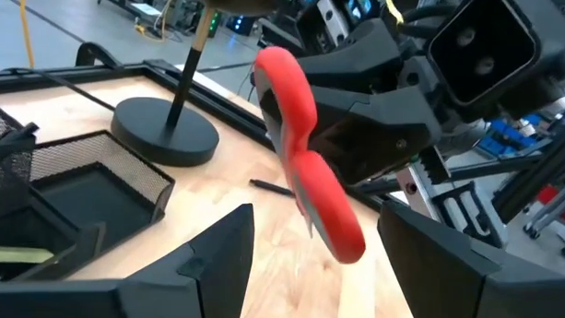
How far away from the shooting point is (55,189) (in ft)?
0.974

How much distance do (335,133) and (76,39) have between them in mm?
3403

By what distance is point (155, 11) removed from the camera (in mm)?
3856

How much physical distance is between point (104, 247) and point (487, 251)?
29.3 centimetres

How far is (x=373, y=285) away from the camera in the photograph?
0.397 m

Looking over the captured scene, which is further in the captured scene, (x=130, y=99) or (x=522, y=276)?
(x=130, y=99)

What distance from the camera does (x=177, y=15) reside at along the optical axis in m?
4.257

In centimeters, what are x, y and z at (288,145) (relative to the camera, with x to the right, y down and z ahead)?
(0.2, -0.4, 9.1)

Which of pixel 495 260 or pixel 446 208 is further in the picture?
pixel 446 208

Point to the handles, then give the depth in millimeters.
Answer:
(304, 148), 91 millimeters

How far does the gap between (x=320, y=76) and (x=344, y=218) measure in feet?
0.251

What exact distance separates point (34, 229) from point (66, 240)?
29mm

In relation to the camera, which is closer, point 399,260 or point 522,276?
point 522,276

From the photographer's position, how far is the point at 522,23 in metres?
0.129

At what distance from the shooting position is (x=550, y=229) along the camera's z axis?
408.8 centimetres

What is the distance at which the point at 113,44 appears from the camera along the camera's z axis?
3.008 metres

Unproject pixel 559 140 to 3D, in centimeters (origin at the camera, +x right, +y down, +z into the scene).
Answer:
(44.5, -2.9, 46.4)

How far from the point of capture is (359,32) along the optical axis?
157 millimetres
